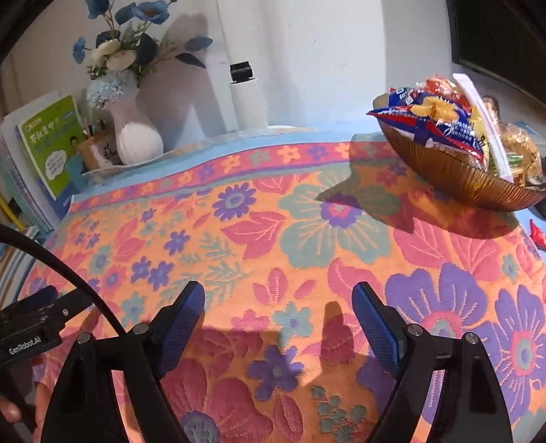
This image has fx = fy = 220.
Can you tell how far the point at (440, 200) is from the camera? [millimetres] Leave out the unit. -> 184
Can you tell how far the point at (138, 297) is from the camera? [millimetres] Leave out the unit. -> 164
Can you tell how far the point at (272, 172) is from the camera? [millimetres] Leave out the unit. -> 258
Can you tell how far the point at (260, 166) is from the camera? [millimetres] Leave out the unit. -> 263
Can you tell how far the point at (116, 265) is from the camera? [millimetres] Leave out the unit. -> 198
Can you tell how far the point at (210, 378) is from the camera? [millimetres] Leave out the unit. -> 110
